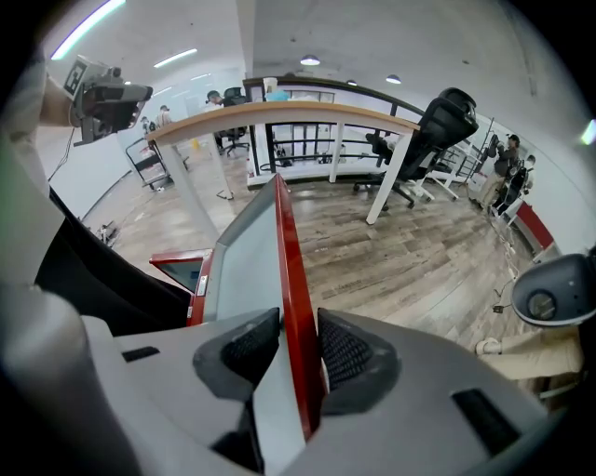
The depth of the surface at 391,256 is 0.857 m.
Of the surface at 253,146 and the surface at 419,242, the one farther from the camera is the surface at 253,146.
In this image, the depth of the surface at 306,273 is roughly 0.793 m.
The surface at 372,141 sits 1.013 m from the camera.
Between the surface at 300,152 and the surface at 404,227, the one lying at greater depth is the surface at 300,152.
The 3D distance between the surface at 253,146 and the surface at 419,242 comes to 1.688 m.
